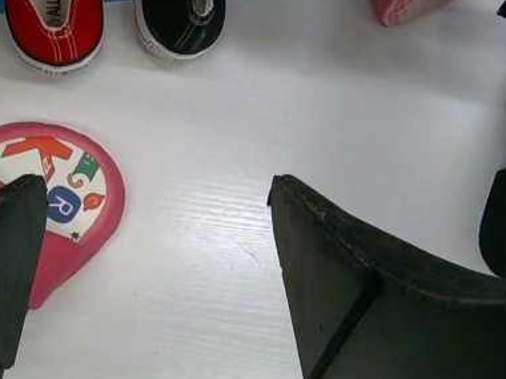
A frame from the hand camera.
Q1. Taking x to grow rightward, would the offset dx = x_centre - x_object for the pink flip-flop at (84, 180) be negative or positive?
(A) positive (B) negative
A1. (A)

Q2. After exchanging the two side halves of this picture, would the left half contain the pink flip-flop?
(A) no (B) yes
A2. (A)

